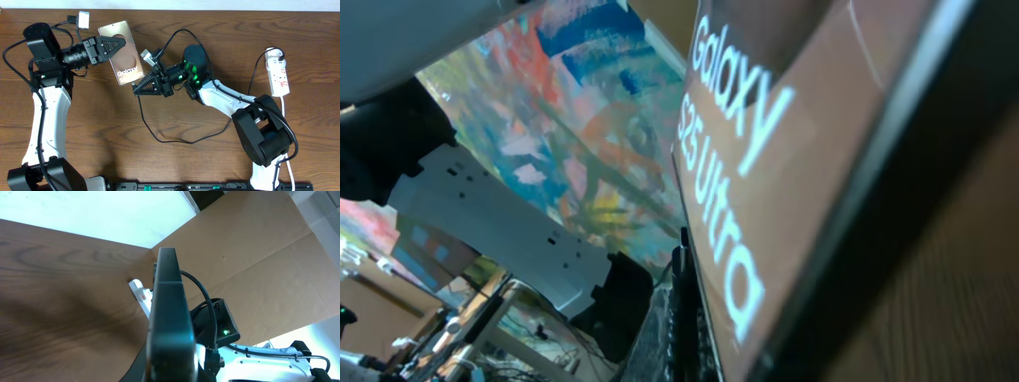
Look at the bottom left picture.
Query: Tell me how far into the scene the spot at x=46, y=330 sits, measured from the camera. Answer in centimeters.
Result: 36
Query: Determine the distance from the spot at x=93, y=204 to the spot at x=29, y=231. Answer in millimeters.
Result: 183
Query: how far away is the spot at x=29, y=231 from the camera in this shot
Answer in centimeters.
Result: 44
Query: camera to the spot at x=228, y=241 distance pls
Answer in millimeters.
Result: 955
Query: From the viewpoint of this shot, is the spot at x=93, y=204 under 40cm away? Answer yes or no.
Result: No.
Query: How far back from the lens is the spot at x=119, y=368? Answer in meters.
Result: 0.46
